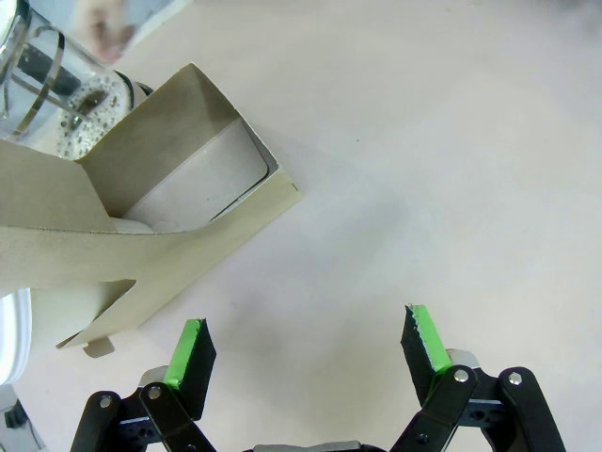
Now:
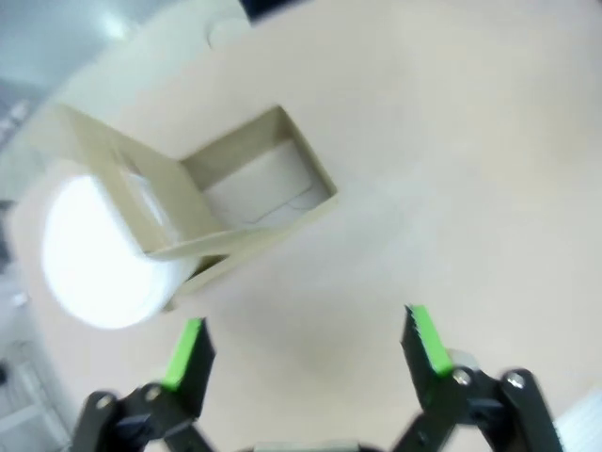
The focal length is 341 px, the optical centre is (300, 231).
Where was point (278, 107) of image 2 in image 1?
[194, 68]
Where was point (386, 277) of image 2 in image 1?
[386, 285]
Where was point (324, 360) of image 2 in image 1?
[314, 403]
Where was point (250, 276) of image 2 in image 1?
[206, 301]
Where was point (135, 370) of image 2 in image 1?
hidden
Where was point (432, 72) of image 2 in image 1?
[413, 12]
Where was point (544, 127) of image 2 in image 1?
[564, 67]
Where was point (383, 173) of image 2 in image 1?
[366, 144]
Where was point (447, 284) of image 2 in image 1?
[472, 286]
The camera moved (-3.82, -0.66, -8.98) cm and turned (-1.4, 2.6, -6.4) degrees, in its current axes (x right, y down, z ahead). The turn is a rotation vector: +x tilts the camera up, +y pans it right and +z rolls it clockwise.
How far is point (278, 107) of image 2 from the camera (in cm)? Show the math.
Match in image 1: (194, 68)
Lens distortion: too large to triangulate
Depth by eye ≈ 25.0 cm
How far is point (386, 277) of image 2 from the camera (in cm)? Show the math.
Match in image 1: (386, 285)
Lens distortion: small
With the camera's turn undone = (386, 285) rotated by (1.4, -2.6, 6.4) degrees = (363, 284)
Parallax in x = 363 - 386 = -23 px
Pixels from centre = 363 - 300 = 63 px
Depth = (focal length × move right - pixels from centre × move ahead) / parallax = (341 × (-3.82) - 63 × (-8.98)) / (-23) = (-1302.62 - (-565.74)) / (-23) = -736.88 / (-23) = 32.0 cm
